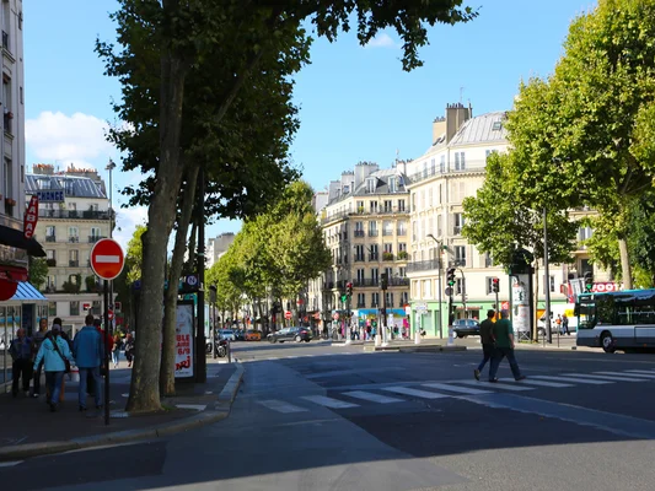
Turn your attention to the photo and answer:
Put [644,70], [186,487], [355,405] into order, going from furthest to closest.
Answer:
[644,70] → [355,405] → [186,487]

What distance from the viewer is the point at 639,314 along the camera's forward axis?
3947 centimetres

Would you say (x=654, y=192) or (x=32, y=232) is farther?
(x=654, y=192)

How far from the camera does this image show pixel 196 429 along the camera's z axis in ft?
48.0

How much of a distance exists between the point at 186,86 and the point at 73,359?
602 centimetres

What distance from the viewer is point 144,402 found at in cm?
1622

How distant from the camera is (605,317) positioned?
4207 centimetres

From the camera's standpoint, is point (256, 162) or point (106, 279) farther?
point (256, 162)

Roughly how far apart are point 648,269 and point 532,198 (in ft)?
37.4

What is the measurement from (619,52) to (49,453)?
123ft

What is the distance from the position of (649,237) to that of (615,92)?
11963 millimetres

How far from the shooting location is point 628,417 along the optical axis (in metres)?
13.5

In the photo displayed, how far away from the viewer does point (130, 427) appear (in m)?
14.3

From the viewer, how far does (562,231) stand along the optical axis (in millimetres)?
59671

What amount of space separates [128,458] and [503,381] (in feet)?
40.4

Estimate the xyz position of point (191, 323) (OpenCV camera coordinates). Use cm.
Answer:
(-347, 198, 2408)

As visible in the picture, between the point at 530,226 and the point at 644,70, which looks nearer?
the point at 644,70

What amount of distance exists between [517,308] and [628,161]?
15.2 metres

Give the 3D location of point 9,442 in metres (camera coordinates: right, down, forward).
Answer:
(-4.42, 2.74, 13.17)

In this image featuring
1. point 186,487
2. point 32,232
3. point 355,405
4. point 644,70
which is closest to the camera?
point 186,487

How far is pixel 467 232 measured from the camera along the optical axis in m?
61.7

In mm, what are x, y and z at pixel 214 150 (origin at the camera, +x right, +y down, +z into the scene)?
(-2011, -1694, 16849)

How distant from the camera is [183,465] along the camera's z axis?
1050cm
